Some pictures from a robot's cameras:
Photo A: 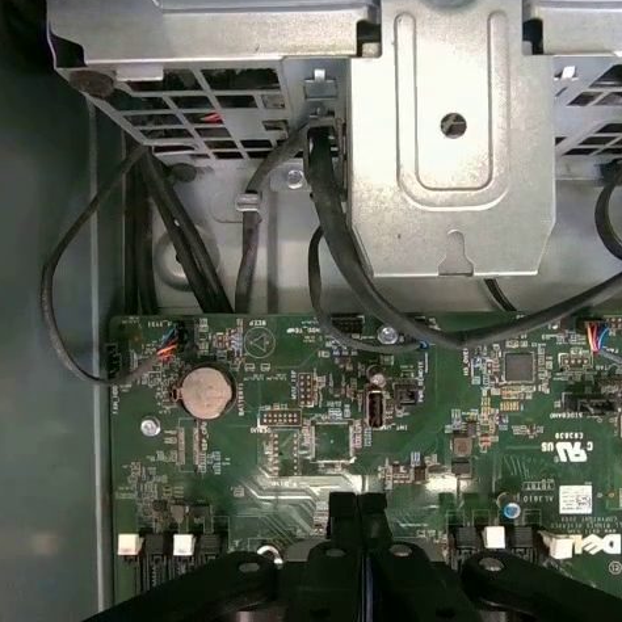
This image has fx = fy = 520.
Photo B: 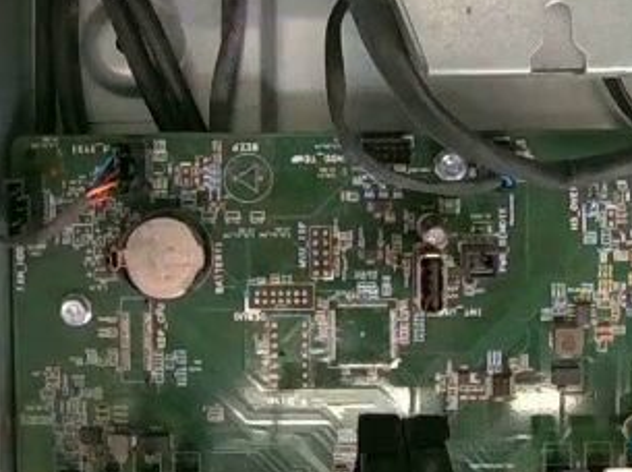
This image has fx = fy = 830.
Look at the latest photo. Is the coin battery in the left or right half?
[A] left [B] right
[A]
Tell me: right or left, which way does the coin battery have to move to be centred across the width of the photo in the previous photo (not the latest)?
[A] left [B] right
[B]
